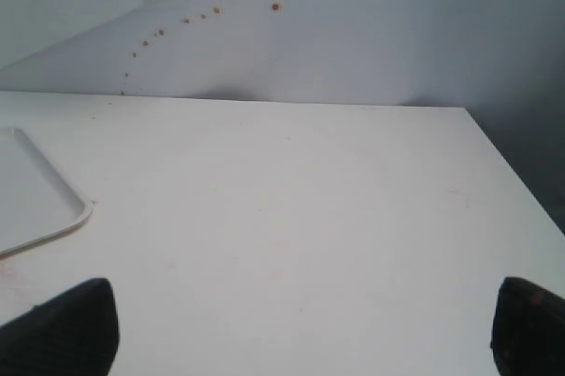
**The tray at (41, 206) is how far from the camera, in cm? Tell me briefly.**
The depth is 45.0 centimetres.

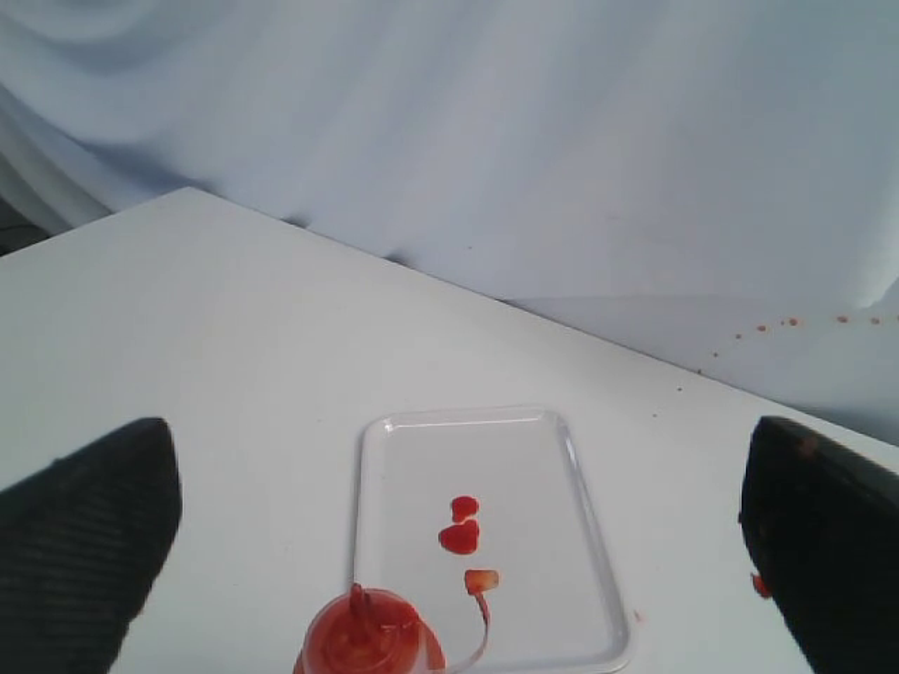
**The tray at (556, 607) is how far from the camera, in cm? Tell me briefly.**
The depth is 50.4 centimetres.

